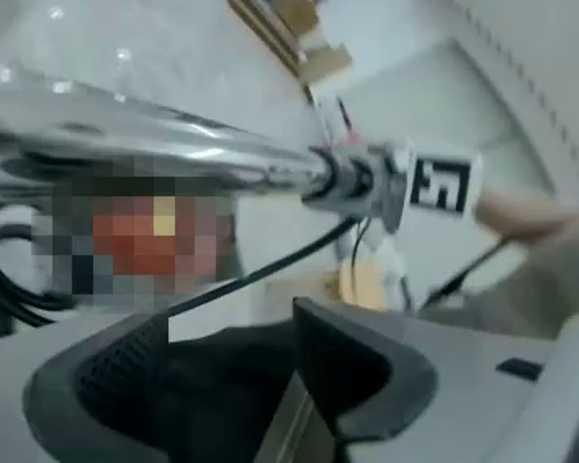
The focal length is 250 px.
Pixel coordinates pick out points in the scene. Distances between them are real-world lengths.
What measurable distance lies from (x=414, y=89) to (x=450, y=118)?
2.279 feet

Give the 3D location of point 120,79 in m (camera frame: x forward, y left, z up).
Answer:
(0.826, 0.767, 0.702)

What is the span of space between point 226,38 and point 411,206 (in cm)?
268.6

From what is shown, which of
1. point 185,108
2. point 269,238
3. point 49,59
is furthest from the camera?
point 269,238

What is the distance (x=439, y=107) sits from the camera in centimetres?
306.5

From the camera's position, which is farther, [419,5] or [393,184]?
[419,5]

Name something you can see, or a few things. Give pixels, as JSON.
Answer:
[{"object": "wand", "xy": [26, 139]}]

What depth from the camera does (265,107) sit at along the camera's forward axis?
2.31 meters

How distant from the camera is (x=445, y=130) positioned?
303.0 cm

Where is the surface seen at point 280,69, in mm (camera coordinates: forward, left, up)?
(3368, 36, 2502)

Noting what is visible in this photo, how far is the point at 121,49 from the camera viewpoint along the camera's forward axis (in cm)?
84.4

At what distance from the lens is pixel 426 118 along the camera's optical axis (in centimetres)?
315.6

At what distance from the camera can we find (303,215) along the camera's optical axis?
2292mm

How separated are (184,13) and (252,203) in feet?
5.60

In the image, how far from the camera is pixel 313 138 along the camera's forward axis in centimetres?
358.0

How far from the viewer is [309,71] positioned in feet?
12.55

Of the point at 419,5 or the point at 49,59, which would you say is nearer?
the point at 49,59

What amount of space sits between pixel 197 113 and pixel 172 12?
1.00m
